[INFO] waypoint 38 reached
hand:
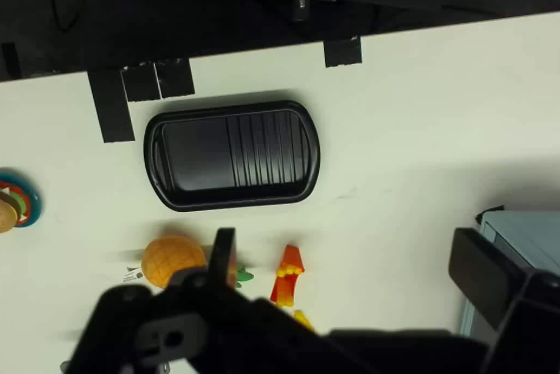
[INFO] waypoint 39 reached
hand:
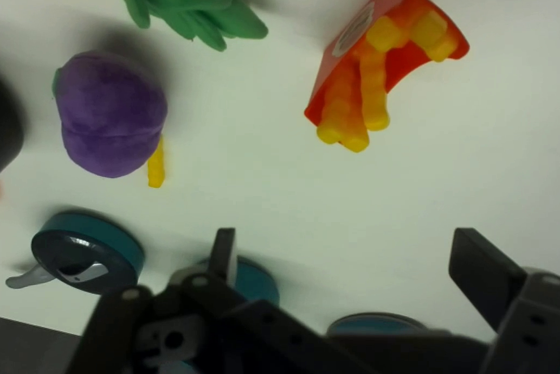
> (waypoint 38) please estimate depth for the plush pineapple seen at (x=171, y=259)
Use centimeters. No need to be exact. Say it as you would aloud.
sixty centimetres
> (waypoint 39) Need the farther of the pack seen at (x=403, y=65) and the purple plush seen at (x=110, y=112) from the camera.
the purple plush
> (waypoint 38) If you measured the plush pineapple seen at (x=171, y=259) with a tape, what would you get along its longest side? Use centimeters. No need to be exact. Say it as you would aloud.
ten centimetres
